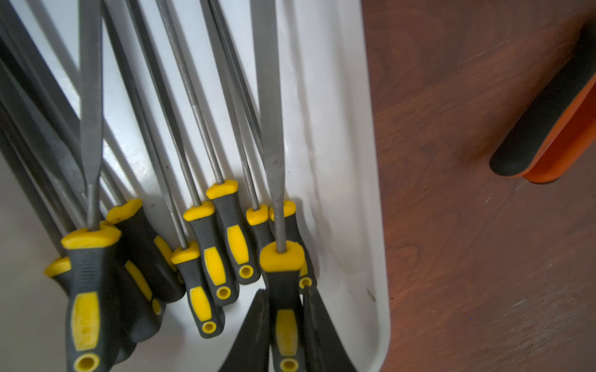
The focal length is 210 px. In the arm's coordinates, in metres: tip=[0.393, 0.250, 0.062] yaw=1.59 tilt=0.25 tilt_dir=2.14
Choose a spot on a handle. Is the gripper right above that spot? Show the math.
Handle: pixel (208, 314)
Spot straight below the gripper: (291, 302)
Gap right in the image ≈ -0.045 m
Gap up in the image ≈ -0.032 m
Image right, in the arm's axes = (cos(yaw), sin(yaw)) = (cos(1.59), sin(1.59)) = (-0.019, 1.000)
Image up, in the arm's axes = (-sin(yaw), cos(yaw)) = (-1.000, -0.019)
Move = gap right * image right + gap up * image up = -0.045 * (-0.019, 1.000) + (-0.032) * (-1.000, -0.019) = (0.033, -0.044) m
New position = tip + move = (0.393, 0.250) + (0.033, -0.044) = (0.426, 0.206) m
Length of the move = sqrt(0.033^2 + (-0.044)^2) = 0.055 m
Lined up (within 0.02 m)? 0.055 >= 0.02, so no
